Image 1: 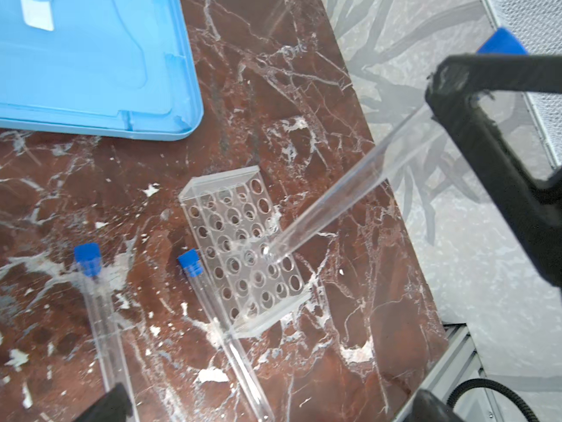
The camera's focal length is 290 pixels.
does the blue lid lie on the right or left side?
Left
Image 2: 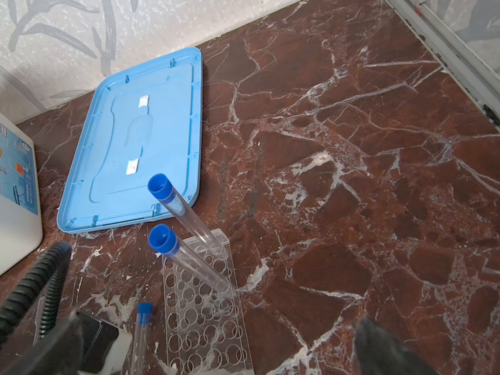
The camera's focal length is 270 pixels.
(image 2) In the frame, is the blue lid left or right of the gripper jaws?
Left
